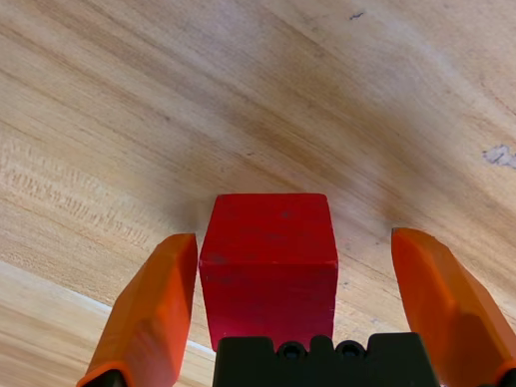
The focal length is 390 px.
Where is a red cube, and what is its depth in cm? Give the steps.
Location: (268, 265)
Edge pixels: (200, 273), (337, 267)
Size in pixels = √((337 - 200)² + (273 - 267)²) = 137 px
Physical size ≈ 3.8 cm
Distance from the camera = focal length × physical size / size in pixels = 390 × 3.8 / 137 = 10.8 cm
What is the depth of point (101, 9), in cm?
11.2
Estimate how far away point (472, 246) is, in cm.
15.4
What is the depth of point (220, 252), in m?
0.112
